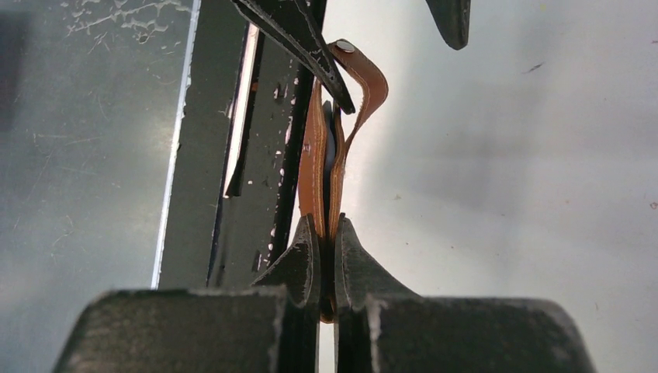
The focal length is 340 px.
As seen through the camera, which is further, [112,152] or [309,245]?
[112,152]

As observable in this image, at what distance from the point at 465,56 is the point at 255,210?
0.701 ft

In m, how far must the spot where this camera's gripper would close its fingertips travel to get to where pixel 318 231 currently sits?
0.03

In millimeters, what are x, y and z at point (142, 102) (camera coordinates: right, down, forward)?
(-198, -87, 347)

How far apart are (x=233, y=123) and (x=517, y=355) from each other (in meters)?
0.31

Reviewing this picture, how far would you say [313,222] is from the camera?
123 mm

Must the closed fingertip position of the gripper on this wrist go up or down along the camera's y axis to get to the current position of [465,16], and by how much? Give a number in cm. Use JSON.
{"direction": "up", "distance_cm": 9.3}

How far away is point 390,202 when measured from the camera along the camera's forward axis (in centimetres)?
26.5

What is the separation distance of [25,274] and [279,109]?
38.3cm

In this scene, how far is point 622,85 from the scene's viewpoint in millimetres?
217

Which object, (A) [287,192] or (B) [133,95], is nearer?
(A) [287,192]

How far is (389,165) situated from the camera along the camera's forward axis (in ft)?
0.88

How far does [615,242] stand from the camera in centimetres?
21.6

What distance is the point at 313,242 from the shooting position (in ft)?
0.36

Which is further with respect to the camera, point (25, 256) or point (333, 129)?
point (25, 256)

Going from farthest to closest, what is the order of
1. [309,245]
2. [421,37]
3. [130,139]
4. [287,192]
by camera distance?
1. [130,139]
2. [287,192]
3. [421,37]
4. [309,245]

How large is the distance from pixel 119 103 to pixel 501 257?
15.59 inches

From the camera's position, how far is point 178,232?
1.069 ft

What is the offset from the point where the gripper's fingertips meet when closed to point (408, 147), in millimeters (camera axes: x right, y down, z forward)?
(62, -48, 112)

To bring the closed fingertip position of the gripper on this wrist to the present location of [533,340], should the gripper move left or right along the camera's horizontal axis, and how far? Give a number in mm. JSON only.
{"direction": "right", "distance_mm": 20}

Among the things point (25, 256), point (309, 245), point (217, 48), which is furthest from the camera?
point (25, 256)

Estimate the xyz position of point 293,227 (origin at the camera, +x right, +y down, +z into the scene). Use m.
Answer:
(-0.033, 0.035, 0.290)

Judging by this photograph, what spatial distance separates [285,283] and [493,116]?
22.0cm

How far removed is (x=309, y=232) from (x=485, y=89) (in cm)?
19.6

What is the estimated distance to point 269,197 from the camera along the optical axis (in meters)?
0.30

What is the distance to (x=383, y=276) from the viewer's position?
0.08 m

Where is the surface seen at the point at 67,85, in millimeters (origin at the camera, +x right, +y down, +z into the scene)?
(-309, -119, 387)
